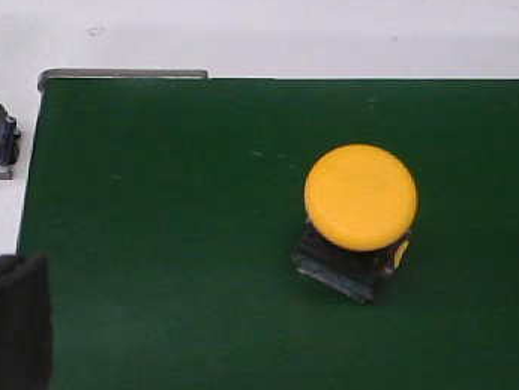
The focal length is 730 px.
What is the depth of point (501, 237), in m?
0.320
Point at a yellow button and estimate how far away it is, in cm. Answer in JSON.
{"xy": [359, 188], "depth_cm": 26.5}
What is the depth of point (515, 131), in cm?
34.3
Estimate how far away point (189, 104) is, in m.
0.343
